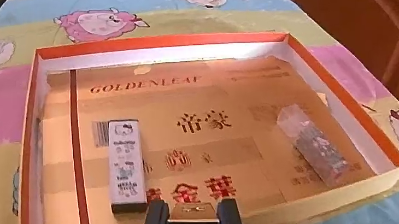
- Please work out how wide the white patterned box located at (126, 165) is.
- 0.026 m.
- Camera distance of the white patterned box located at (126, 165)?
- 0.239 m.
